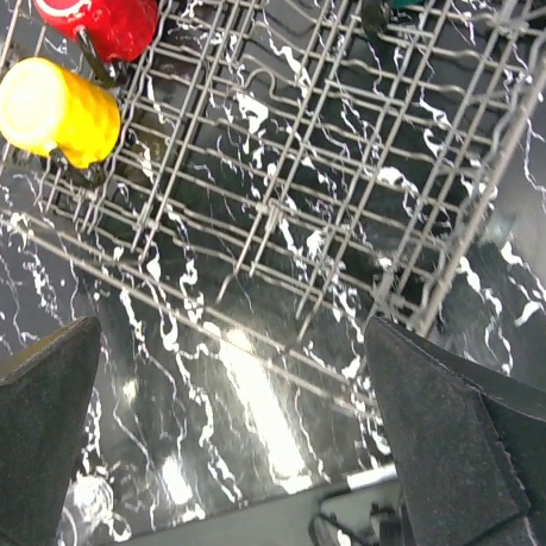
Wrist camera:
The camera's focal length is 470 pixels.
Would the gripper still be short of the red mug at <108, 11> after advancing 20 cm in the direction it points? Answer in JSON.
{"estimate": true}

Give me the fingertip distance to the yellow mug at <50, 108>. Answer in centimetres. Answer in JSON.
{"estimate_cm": 34.8}

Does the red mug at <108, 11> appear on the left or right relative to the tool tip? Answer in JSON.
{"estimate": "left"}

